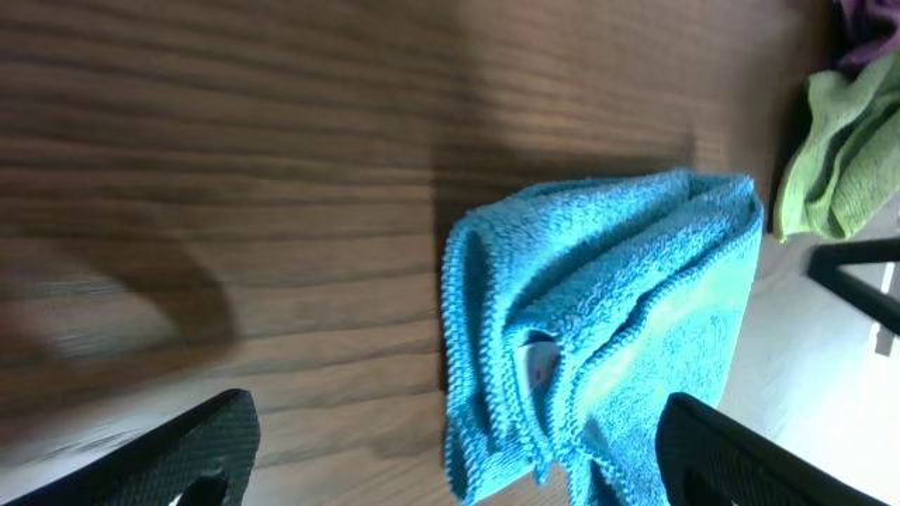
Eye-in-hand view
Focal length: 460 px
Input: how far to strafe and how far to raise or lower to aim at the purple cloth at <869, 23>
(A) right: 290 mm / up: 77 mm
(B) left: 290 mm / down: 77 mm
(C) right: 290 mm / down: 77 mm
(D) left: 290 mm / up: 77 mm
Output: A
Input: how far to strafe and how far to raise or lower to aim at the blue cloth at <601, 266>
(A) right: 48 mm / up: 5 mm
(B) left: 48 mm / up: 5 mm
Output: A
Input: What's the sideways correction so the jaws line up with the green cloth at <841, 176>?
(A) left: 290 mm
(B) right: 290 mm
Output: B
Input: How far must the end effector move forward until its tips are level with the purple cloth at <869, 23>?
(A) 285 mm
(B) 600 mm
(C) 64 mm
(D) 135 mm
Output: A
Input: Along the gripper's pointing direction, how far is the fingertip plane from the green cloth at <841, 176>?
(A) 425 mm
(B) 258 mm
(C) 701 mm
(D) 156 mm
Output: B
